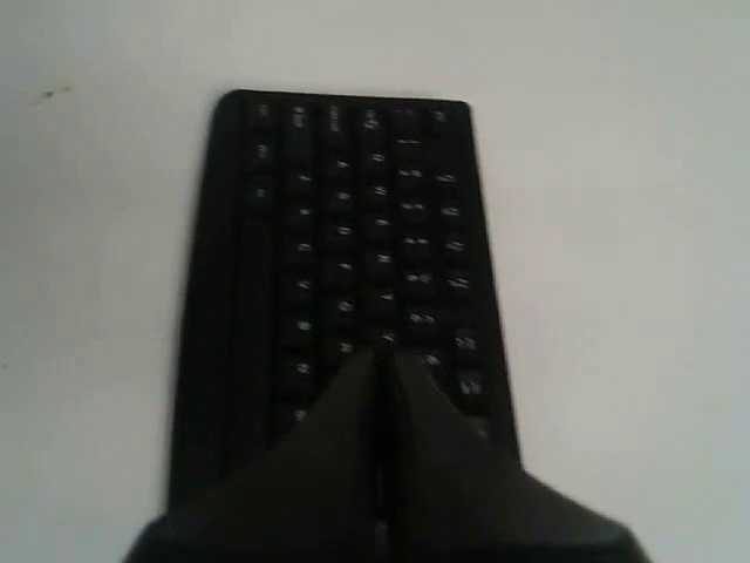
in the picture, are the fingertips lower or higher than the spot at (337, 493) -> higher
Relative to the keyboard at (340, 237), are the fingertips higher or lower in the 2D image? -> lower
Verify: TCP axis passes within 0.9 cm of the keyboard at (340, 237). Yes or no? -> no
